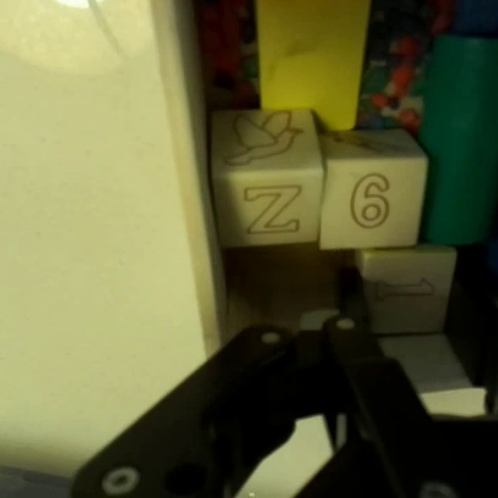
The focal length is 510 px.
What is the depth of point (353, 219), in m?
0.143
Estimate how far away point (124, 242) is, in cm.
18.0
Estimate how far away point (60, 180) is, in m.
0.166
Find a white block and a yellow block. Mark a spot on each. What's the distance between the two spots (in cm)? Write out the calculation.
White block: pixel (268, 171), depth ≈ 12.8 cm
Yellow block: pixel (310, 30), depth ≈ 13.6 cm
Difference in the image plane ≈ 4.1 cm
Depth difference = 13.6 − 12.8 = 0.8 cm
Straight-line distance = √(difference in the image plane² + depth difference²) = √(4.1² + 0.8²) = 4.2 cm
